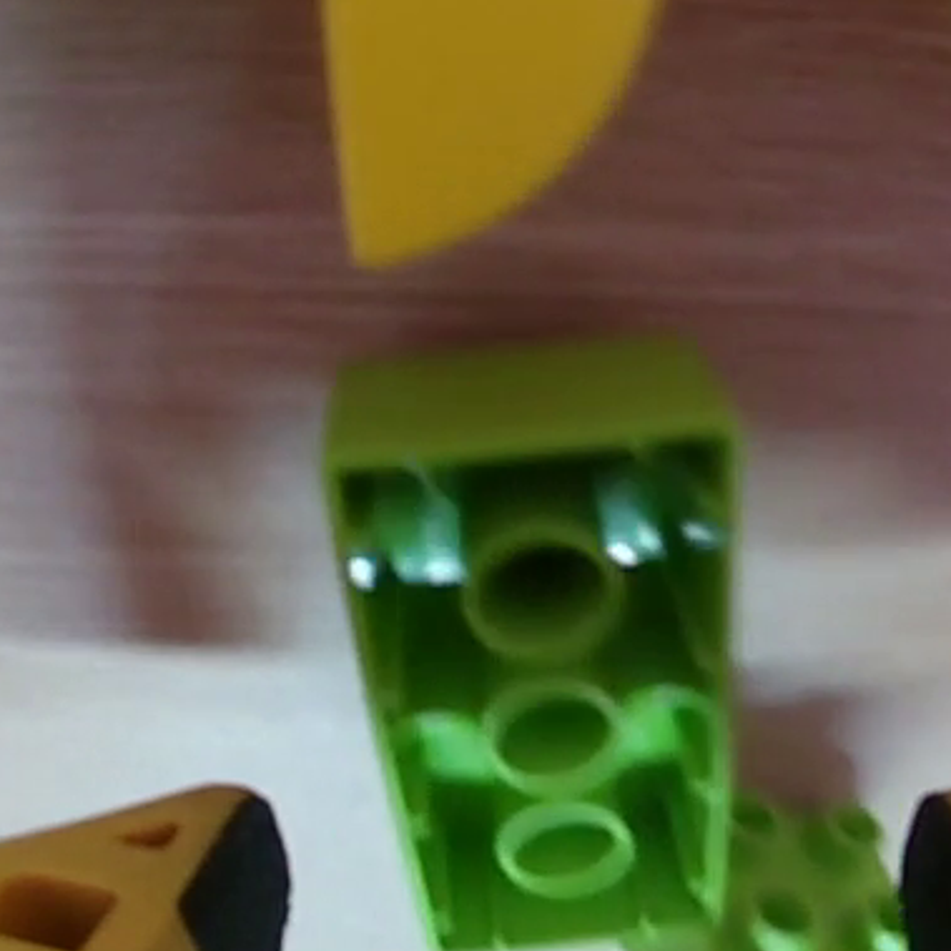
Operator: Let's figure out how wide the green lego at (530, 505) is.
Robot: Around 3.0 cm across.
